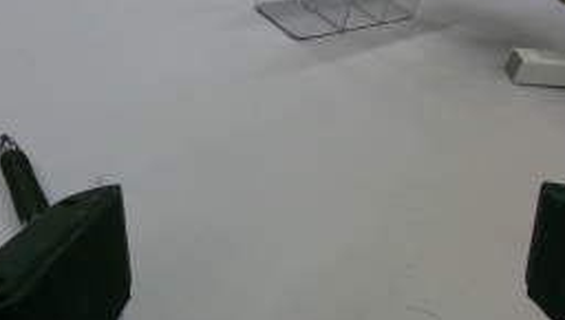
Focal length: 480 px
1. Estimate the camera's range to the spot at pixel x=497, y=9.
448 millimeters
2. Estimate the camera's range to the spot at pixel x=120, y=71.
277 millimeters
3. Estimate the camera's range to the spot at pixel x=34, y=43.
286 millimeters
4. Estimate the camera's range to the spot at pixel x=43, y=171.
211 millimeters
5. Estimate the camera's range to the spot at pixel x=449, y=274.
201 millimeters
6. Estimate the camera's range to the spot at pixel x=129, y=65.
284 millimeters
